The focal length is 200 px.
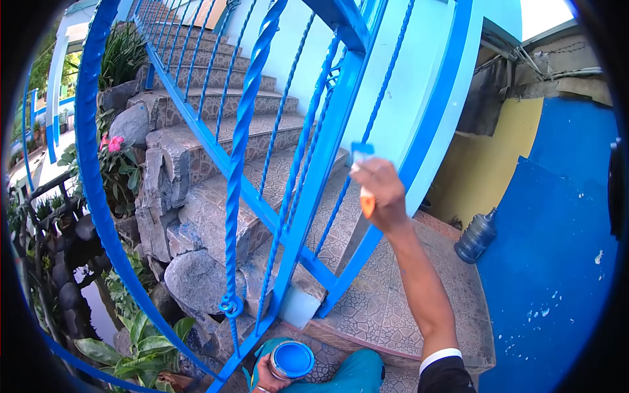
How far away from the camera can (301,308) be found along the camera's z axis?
666mm

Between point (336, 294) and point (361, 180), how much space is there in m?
0.464

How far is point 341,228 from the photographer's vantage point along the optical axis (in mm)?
1005

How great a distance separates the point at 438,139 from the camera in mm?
1395

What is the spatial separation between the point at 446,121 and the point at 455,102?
7.90 inches

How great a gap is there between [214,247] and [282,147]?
0.824m

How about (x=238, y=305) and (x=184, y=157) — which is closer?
(x=238, y=305)

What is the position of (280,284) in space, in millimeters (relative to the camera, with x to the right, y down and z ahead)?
(-117, 303, 590)

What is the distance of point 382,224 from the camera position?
13.10 inches

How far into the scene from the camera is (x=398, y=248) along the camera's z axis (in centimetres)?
33.5

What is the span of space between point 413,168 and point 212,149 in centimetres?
60.3

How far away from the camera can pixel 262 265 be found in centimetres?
67.1

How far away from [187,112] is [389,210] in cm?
75.3

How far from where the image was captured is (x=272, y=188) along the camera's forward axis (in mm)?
847

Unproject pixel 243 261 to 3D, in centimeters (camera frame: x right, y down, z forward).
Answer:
(-25.9, 25.1, 64.7)

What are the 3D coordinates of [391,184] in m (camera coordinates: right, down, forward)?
(0.125, -0.010, 0.320)

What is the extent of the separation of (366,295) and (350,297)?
0.309 ft

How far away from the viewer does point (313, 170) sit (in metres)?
0.415

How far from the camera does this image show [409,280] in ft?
1.067
